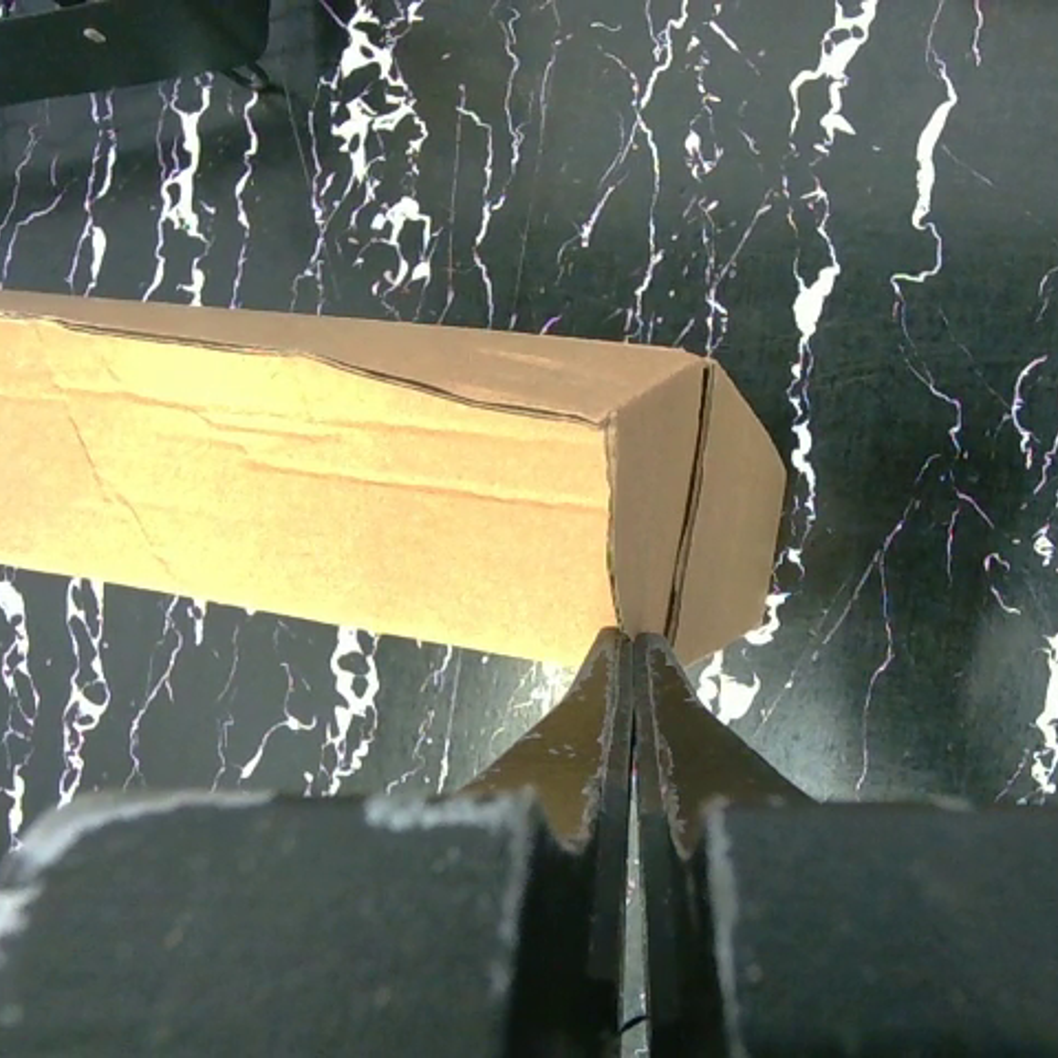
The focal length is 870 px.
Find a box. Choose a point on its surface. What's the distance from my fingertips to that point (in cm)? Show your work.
Where the fingertips would meet: pixel (631, 651), depth ≈ 14.9 cm
Box: pixel (483, 490), depth ≈ 16.6 cm
Forward = object depth - fingertip depth = 16.6 - 14.9 = 1.7 cm
Right of the fingertips ≈ -2.8 cm
Down from the fingertips ≈ -2.9 cm
Total distance = √(forward² + right² + down²) = √(1.7² + (-2.8)² + (-2.9)²) = 4.4 cm
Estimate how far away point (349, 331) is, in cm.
19.2
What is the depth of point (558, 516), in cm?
16.0
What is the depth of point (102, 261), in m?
0.442
